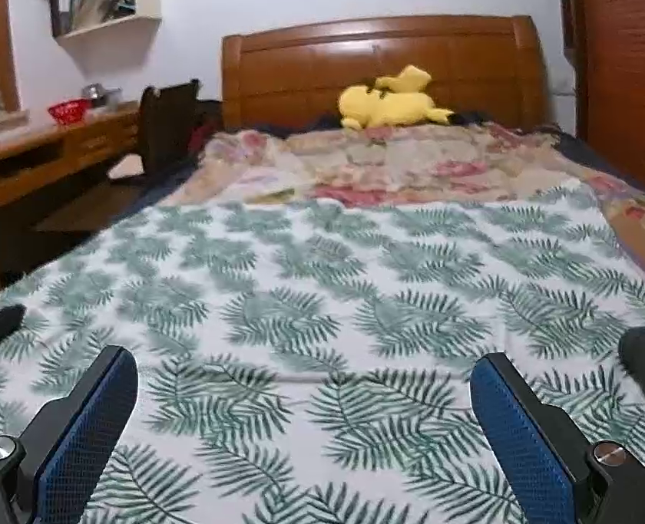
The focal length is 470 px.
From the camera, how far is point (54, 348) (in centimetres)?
62.0

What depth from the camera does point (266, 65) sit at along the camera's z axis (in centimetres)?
203.5

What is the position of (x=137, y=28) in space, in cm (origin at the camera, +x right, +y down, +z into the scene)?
(-96.2, -120.3, 210.9)

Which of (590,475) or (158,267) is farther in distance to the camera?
(158,267)

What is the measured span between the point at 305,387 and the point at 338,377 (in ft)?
0.132

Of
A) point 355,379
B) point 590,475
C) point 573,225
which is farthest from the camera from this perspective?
point 573,225

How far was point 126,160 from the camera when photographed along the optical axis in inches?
75.79

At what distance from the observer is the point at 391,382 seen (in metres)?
0.525

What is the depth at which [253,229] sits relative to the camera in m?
1.052

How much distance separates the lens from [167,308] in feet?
2.410

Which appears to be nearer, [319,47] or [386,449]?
[386,449]

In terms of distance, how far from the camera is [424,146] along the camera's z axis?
1.626m

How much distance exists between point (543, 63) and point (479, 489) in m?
2.087

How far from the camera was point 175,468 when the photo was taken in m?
0.409

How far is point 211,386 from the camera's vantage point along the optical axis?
0.541m

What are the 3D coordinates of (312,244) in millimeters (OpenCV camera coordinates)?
(-21, -35, 936)

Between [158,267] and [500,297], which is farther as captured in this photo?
[158,267]

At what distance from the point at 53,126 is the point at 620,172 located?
217.2 centimetres

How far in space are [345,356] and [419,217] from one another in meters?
0.530

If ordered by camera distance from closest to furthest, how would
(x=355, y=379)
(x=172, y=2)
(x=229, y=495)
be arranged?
(x=229, y=495), (x=355, y=379), (x=172, y=2)

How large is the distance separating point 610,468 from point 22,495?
0.348 ft

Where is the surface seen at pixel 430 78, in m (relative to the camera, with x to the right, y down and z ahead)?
(0.453, -0.749, 1.816)

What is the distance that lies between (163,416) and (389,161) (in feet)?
4.264
